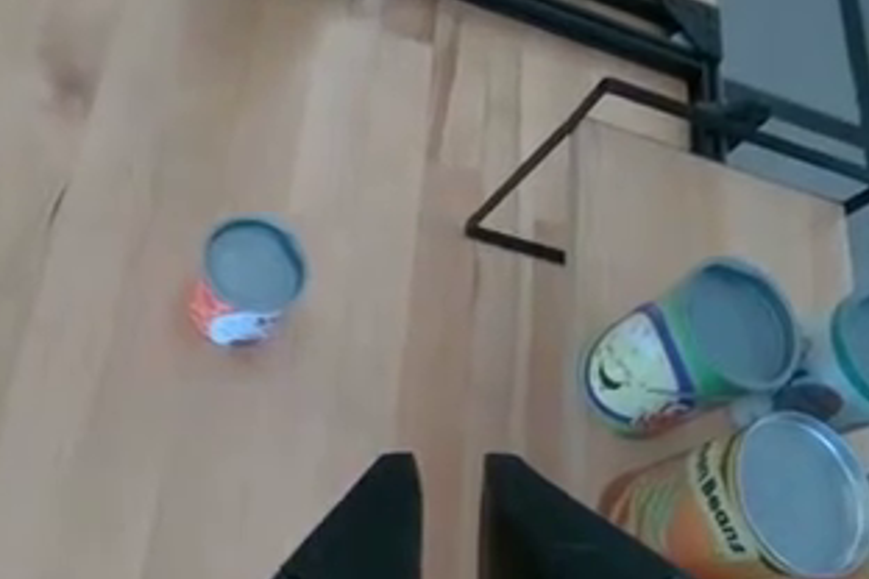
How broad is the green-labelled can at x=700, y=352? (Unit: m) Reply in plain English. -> Maybe 0.054m.
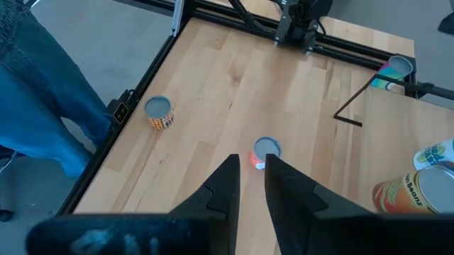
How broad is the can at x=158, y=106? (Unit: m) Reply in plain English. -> Maybe 0.059m.
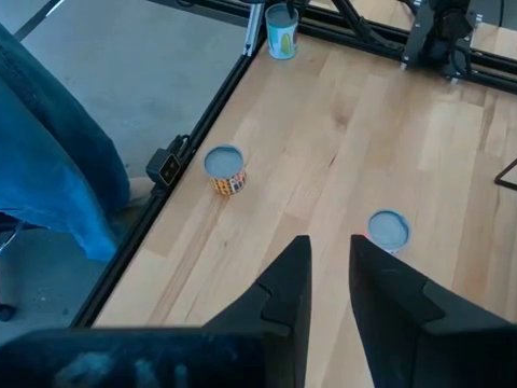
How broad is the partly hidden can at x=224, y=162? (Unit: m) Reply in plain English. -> Maybe 0.060m.
